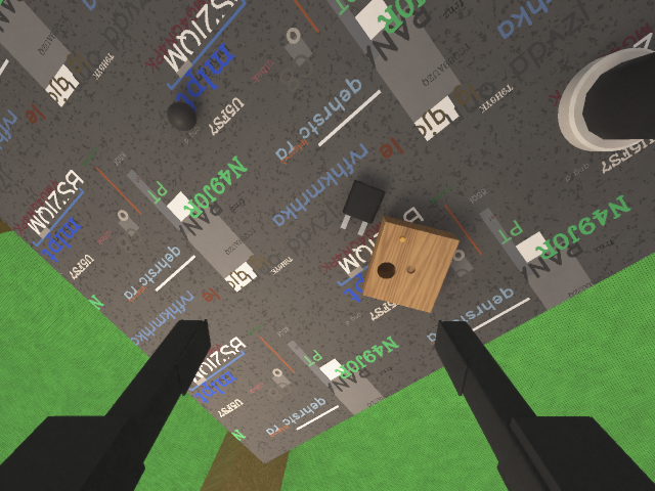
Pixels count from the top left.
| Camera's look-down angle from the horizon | 71° |
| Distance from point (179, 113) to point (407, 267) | 30 cm |
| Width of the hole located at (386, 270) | 2 cm |
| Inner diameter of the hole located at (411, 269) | 1 cm |
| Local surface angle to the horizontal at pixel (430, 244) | 0° |
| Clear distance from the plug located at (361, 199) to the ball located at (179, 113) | 19 cm |
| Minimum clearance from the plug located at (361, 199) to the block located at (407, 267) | 1 cm |
